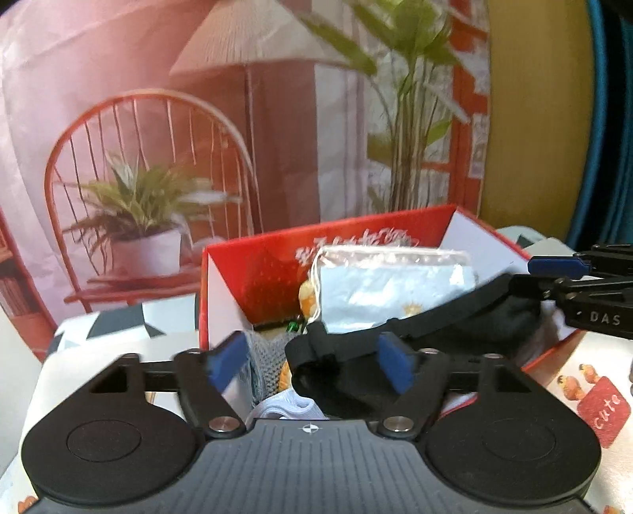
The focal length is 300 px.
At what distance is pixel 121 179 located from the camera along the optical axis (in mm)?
390

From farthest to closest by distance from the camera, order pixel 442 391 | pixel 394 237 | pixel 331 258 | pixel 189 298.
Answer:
pixel 189 298 → pixel 394 237 → pixel 331 258 → pixel 442 391

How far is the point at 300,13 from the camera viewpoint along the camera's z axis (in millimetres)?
324

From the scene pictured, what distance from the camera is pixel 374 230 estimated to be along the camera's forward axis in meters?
0.318

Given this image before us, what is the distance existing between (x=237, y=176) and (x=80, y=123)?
285 mm

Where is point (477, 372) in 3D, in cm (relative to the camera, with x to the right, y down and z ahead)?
(5.4, 3.4, 7.8)

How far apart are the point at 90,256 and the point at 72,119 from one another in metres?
0.249

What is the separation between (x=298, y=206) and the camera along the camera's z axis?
1.644ft

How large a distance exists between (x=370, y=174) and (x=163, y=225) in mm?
367

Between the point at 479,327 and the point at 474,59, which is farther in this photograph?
the point at 474,59

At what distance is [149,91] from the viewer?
0.334 m

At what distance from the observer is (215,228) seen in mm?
481

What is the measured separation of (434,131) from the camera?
476 mm

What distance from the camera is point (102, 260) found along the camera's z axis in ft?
1.472

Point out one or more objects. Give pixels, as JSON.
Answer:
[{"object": "red box", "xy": [222, 293]}]

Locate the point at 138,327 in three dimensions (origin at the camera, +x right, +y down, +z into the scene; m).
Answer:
(-0.237, 0.089, 0.360)

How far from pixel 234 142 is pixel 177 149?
8.9 centimetres

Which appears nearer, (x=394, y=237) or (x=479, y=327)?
(x=479, y=327)
